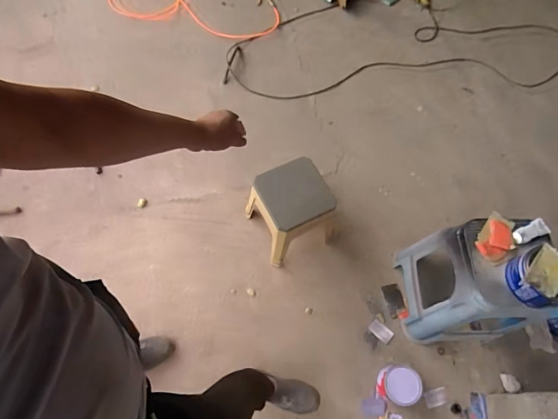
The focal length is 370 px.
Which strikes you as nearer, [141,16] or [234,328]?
[234,328]

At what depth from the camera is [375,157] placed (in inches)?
68.79

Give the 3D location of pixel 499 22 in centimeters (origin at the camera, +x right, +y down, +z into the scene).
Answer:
(121.3, -102.7, 202.5)

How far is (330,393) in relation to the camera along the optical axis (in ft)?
4.29

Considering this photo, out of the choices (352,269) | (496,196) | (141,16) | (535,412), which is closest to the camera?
(535,412)

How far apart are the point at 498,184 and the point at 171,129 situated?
1603 millimetres

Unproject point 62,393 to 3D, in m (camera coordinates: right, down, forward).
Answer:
(-0.171, 0.145, 0.296)

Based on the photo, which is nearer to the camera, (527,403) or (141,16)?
(527,403)

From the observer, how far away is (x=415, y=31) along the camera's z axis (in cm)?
202.4

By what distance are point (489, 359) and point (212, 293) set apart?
1070 mm

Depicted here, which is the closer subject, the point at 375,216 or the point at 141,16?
the point at 375,216

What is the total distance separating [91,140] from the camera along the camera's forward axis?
48.8cm

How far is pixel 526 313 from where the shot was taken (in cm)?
104.4

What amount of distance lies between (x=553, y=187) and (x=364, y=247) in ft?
3.03

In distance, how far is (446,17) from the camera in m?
1.99

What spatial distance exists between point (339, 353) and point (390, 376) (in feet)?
0.62

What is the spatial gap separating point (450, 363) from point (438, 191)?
72.6 cm

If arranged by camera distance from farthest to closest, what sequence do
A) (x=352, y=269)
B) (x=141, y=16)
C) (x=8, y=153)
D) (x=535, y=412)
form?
(x=141, y=16) > (x=352, y=269) > (x=535, y=412) > (x=8, y=153)

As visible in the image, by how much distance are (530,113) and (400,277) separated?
1.12 metres

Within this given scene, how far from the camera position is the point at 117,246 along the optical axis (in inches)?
58.87

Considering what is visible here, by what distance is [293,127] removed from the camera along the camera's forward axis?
1813 millimetres

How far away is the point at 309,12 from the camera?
210.6 centimetres

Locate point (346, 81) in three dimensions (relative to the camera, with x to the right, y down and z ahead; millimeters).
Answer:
(335, -638, 1847)
